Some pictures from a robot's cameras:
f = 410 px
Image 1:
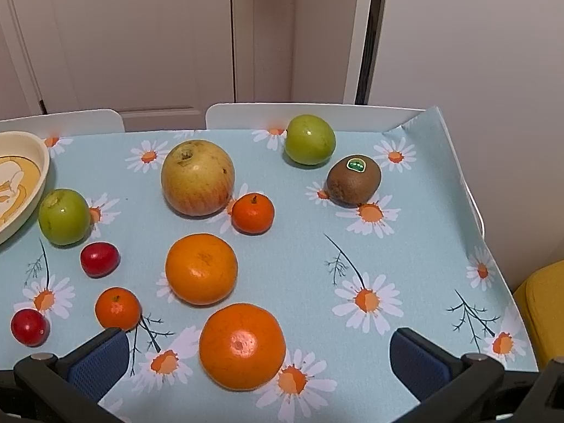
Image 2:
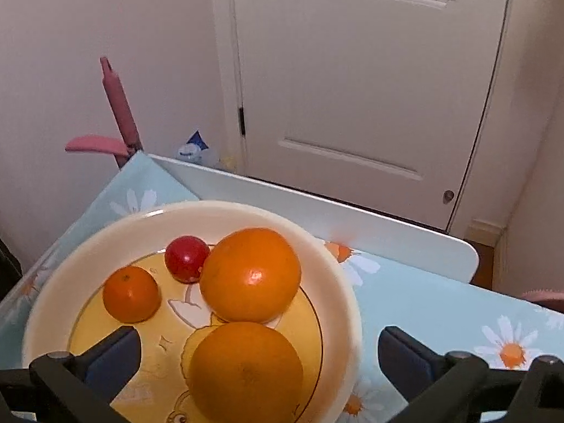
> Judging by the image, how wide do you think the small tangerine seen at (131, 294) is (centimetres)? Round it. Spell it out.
four centimetres
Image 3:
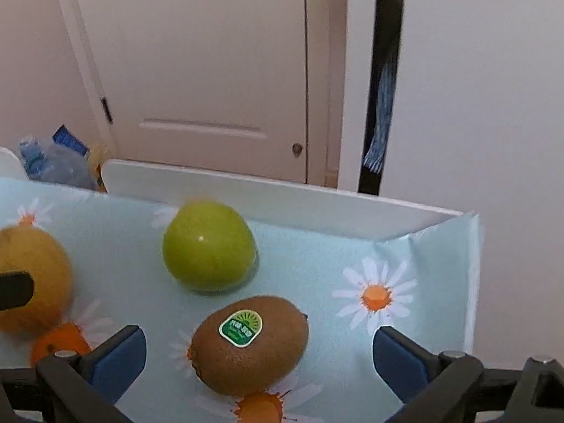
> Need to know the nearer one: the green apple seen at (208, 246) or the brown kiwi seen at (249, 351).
the brown kiwi
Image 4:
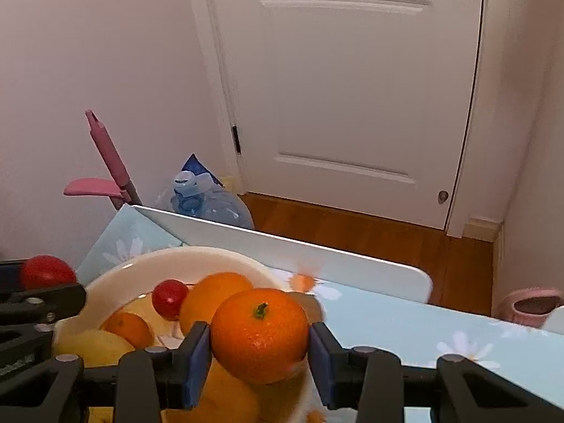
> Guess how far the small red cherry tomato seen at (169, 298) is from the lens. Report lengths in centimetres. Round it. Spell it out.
thirty-one centimetres
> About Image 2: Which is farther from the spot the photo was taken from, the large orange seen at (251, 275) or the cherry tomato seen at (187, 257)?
the cherry tomato
